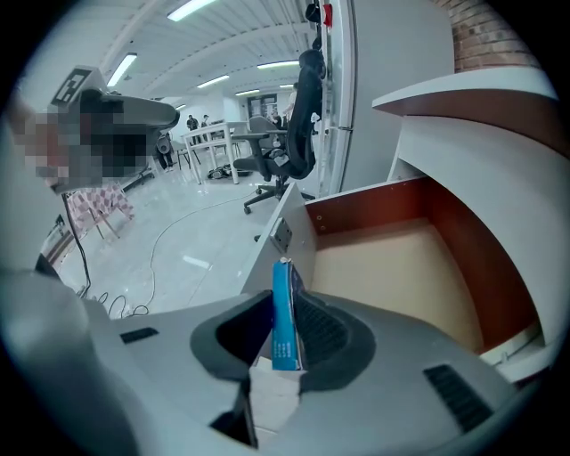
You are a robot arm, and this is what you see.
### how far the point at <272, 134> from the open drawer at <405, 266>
1.37 meters.

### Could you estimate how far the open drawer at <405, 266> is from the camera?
0.18 meters.

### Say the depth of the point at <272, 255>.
0.16 meters.

